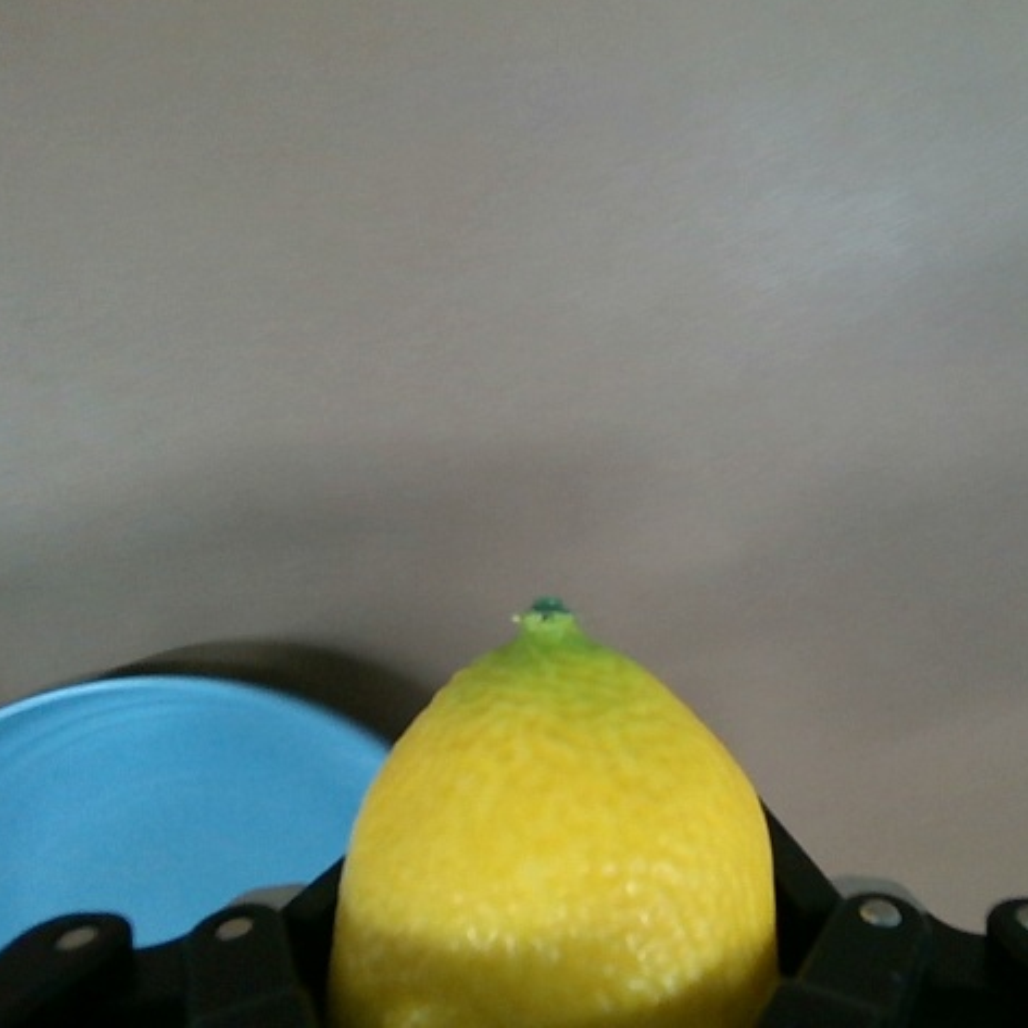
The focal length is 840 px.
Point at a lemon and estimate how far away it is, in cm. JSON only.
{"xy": [557, 866], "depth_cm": 8.9}
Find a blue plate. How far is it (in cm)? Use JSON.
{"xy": [142, 798], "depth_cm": 24.4}
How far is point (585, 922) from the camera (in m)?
0.087
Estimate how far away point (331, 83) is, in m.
0.231
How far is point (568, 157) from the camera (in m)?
0.239
